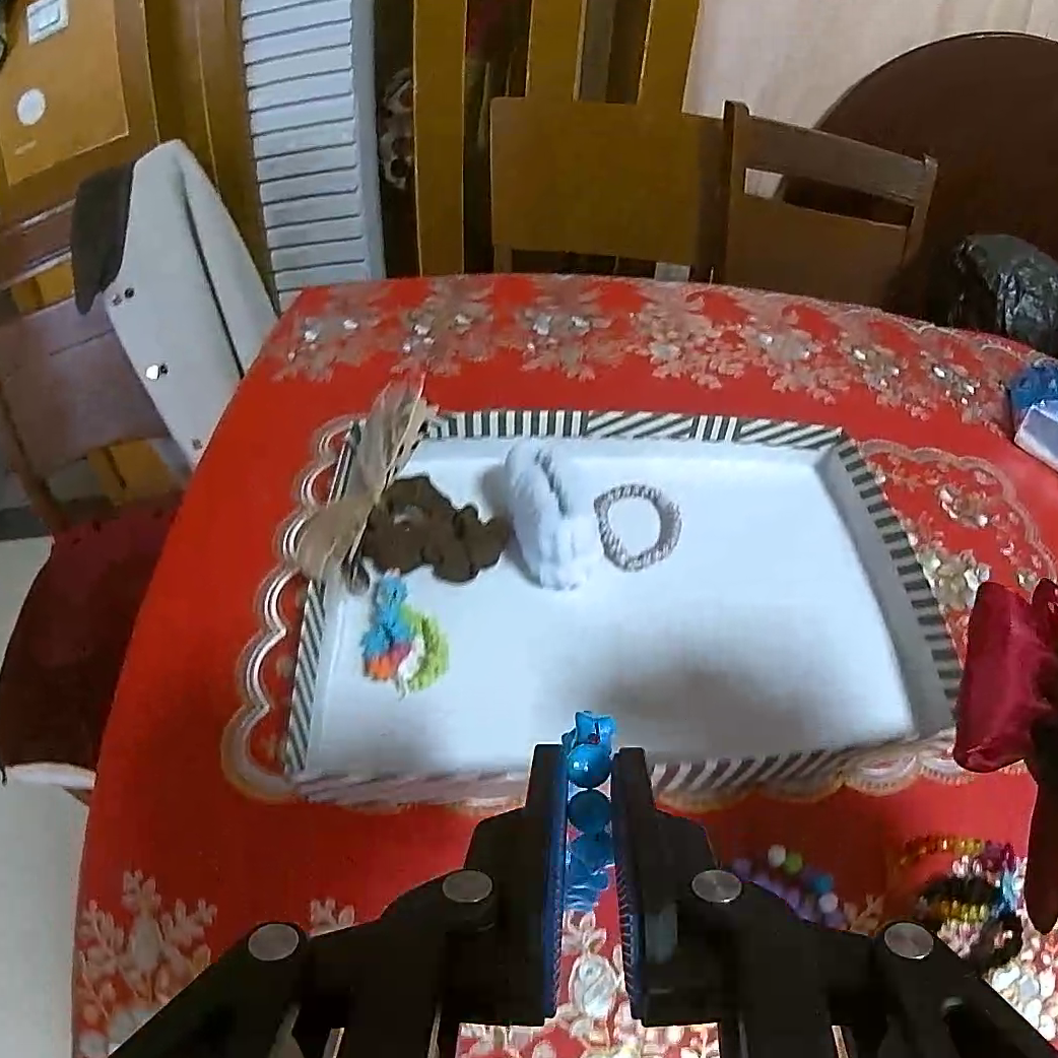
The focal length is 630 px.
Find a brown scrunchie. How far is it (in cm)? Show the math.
Position in the image: (414, 525)
Edges: (373, 507), (485, 568)
Size in pixels = √((485 − 373)² + (568 − 507)²) = 128 px
Real size ≈ 6.8 cm
Depth = focal length × real size / size in pixels = 630 × 6.8 / 128 = 33.5 cm
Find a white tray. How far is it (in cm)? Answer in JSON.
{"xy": [786, 645], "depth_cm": 33.0}
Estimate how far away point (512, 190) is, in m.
0.814
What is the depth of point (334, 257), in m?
0.912
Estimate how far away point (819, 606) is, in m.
0.347
